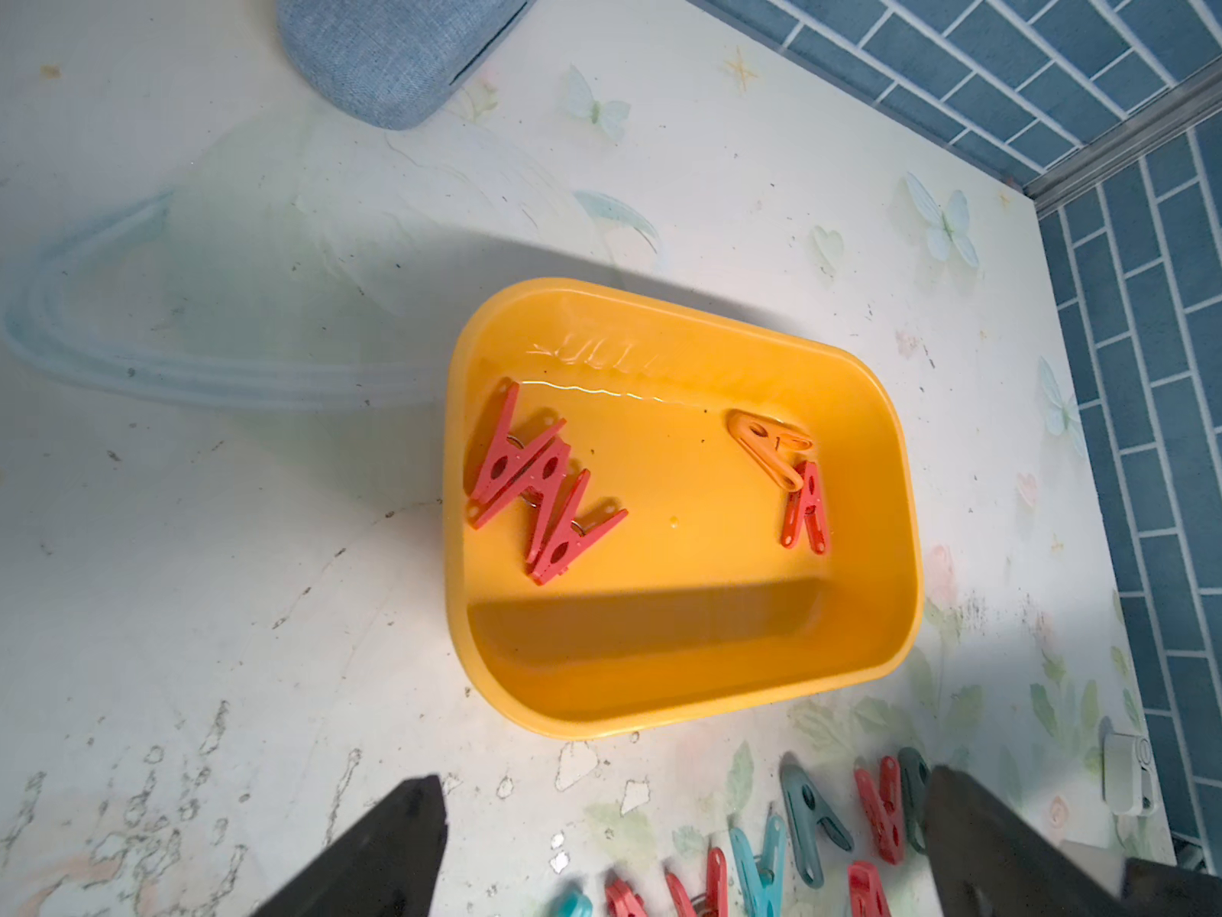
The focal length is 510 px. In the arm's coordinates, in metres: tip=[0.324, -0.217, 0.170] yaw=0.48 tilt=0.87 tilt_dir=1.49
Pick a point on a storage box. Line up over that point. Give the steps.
Storage box: at (911, 557)
Spot straight below the gripper: (534, 708)
Offset right in the image ≈ 0.207 m
Offset up in the image ≈ 0.058 m
Image right, in the arm's axes = (cos(yaw), sin(yaw)) = (cos(0.48), sin(0.48)) = (0.887, 0.462)
Image up, in the arm's axes = (-sin(yaw), cos(yaw)) = (-0.462, 0.887)
Move = offset right × image right + offset up × image up = 0.207 × (0.887, 0.462) + 0.058 × (-0.462, 0.887) = (0.157, 0.147) m
Goal = tip + move = (0.324, -0.217) + (0.157, 0.147) = (0.481, -0.070) m
Length of the move = √(0.157² + 0.147²) = 0.215 m
Lined up to begin with (within 0.02 m)? 0.215 ≥ 0.02, so no
